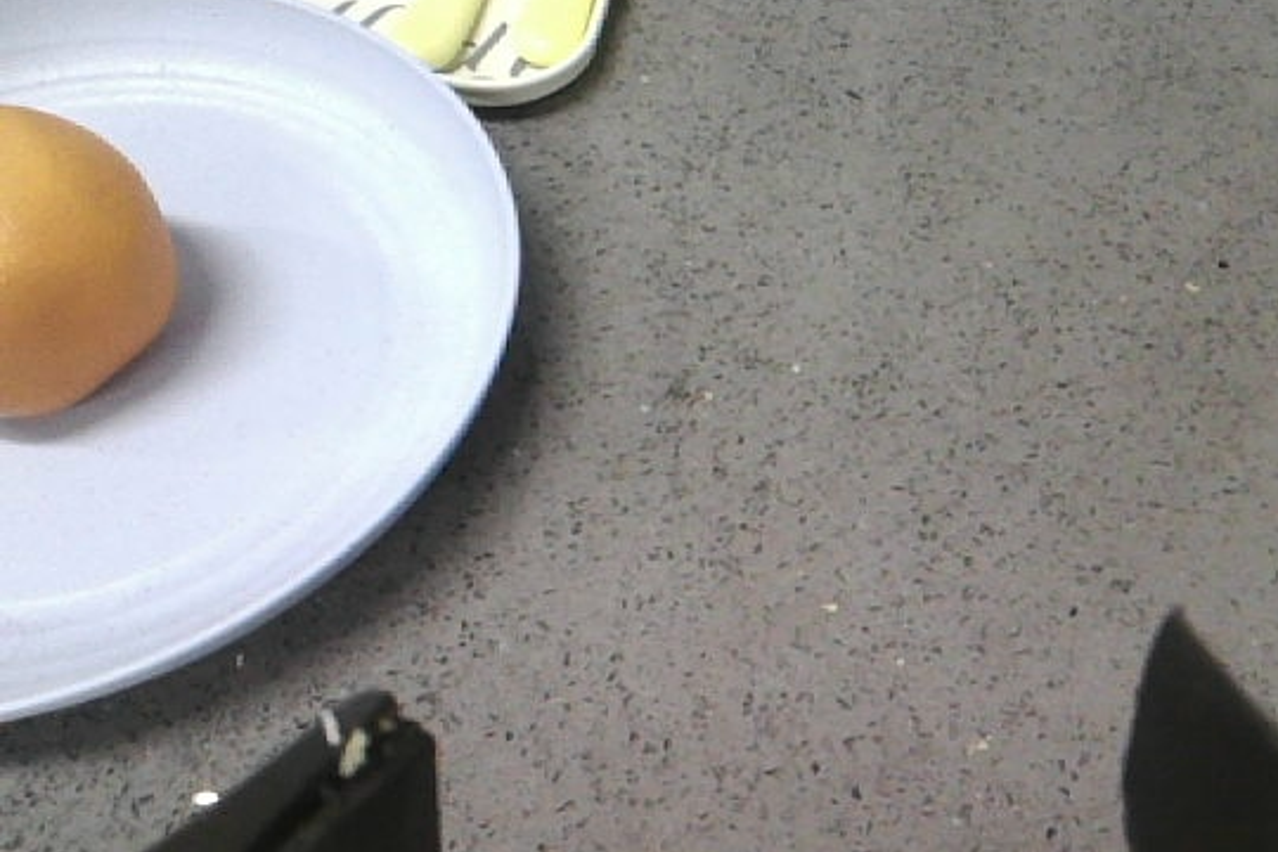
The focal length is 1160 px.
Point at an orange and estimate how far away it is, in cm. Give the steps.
Location: (72, 263)
Edge pixels: (89, 131), (89, 394)
Apparent span = 394 - 131 = 263 px
Physical span: about 6.0 cm
Depth = focal length * physical span / apparent span = 1160 * 6.0 / 263 = 26.5 cm
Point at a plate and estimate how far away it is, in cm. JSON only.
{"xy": [287, 382], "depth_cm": 30.0}
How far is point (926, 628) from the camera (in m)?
0.27
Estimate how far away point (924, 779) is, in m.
0.25
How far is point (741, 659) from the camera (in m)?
0.27
